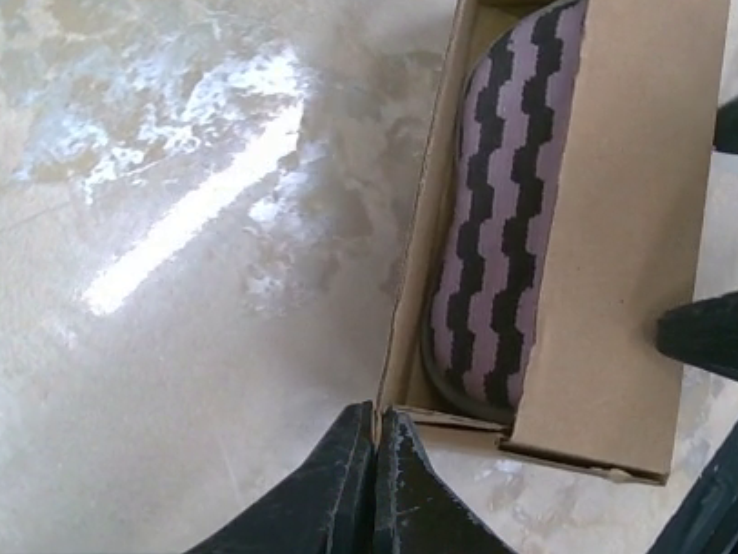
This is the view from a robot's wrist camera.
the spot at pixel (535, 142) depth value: 20 cm
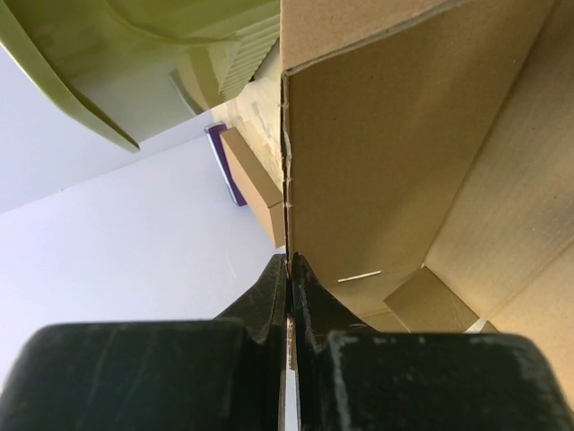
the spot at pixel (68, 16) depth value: 14 cm
